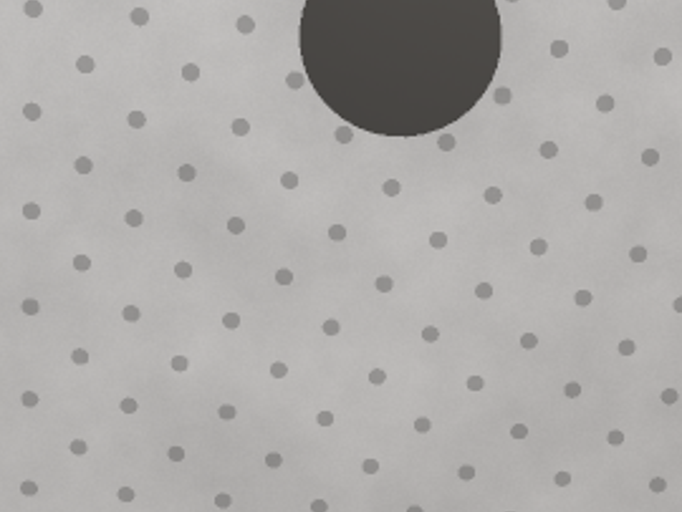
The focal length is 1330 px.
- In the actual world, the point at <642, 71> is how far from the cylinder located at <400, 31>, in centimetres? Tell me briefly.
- About 8.1 cm.
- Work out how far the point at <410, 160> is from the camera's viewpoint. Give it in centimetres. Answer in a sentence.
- The point at <410, 160> sits about 38.6 cm away.
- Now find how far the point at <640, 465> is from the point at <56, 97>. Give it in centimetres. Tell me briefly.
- Around 20.9 cm.
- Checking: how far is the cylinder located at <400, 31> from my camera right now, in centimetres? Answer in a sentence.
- I'd say 33.8 cm.
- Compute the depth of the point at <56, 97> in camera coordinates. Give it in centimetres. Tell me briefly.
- Maybe 38.5 cm.
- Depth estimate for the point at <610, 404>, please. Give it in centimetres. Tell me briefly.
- Close to 40.8 cm.
